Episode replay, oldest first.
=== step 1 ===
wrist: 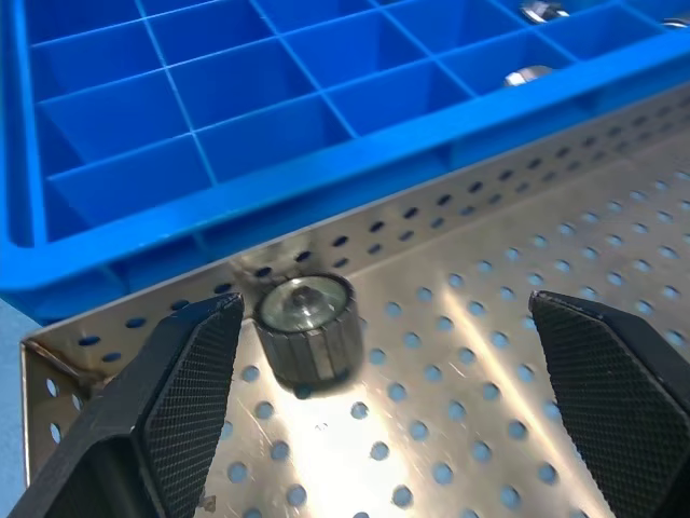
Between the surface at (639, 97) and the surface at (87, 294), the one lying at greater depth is the surface at (639, 97).
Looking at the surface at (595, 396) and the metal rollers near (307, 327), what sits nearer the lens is the surface at (595, 396).
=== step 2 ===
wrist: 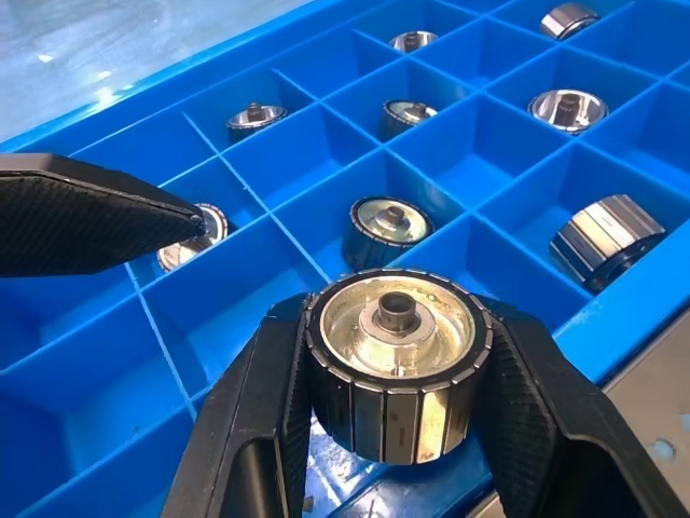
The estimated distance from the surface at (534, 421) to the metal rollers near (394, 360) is 24 millimeters.
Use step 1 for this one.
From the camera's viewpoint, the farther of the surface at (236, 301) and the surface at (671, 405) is the surface at (236, 301).
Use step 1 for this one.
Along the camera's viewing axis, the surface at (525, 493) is 150 millimeters out.
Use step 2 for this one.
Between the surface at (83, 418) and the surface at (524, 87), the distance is 232 millimeters.
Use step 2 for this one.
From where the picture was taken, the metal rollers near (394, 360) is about 74 millimeters away.
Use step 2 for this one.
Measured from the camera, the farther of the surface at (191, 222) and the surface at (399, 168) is the surface at (399, 168).
